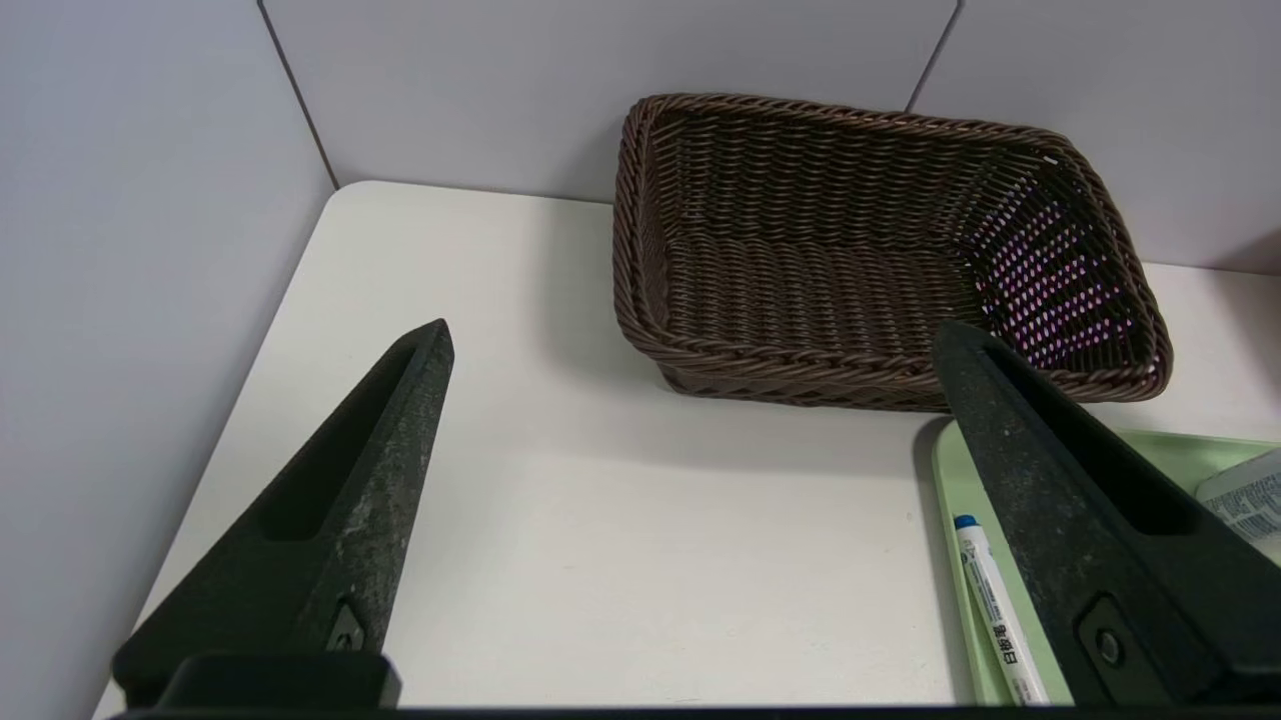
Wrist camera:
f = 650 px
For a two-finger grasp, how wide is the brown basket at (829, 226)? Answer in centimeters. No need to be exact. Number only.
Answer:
19
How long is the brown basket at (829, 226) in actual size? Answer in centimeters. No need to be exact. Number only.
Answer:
30
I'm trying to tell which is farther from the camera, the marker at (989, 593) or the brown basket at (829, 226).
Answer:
brown basket
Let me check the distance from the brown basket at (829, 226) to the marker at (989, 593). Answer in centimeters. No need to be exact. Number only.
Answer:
26
